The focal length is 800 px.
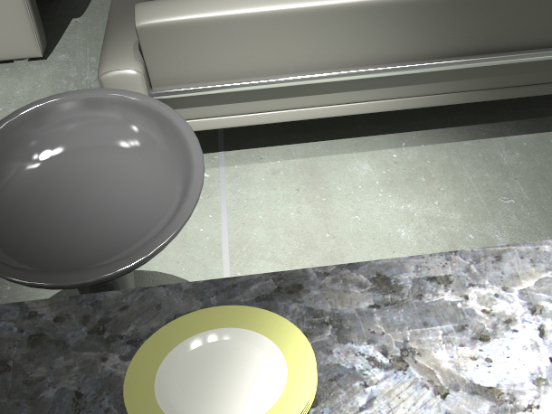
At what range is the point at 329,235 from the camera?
265 centimetres

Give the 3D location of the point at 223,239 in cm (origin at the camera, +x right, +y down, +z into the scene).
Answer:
(-17, 11, 268)

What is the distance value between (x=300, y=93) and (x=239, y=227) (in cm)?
51

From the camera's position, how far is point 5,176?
1.57 meters

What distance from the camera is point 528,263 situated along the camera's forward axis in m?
1.05

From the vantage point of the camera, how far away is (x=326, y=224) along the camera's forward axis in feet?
8.85

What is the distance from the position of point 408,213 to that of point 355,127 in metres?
0.59

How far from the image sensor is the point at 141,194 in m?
1.54

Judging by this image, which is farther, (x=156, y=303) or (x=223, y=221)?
(x=223, y=221)

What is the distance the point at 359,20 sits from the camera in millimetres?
2515

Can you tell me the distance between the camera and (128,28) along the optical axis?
9.01ft

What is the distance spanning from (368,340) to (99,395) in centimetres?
32

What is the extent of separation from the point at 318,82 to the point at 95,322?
5.81ft

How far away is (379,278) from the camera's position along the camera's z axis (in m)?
1.05

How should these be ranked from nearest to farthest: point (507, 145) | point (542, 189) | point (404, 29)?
point (404, 29), point (542, 189), point (507, 145)

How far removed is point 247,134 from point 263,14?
783 millimetres

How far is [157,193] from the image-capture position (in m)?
1.53

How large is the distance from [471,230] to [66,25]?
246cm

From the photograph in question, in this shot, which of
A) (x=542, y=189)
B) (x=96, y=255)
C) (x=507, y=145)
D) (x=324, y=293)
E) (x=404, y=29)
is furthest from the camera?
(x=507, y=145)

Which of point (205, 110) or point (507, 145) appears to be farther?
point (507, 145)

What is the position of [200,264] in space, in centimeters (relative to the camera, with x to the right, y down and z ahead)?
(-24, 18, 259)

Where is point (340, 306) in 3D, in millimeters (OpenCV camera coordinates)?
(82, 127, 1014)

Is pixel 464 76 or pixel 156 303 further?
pixel 464 76
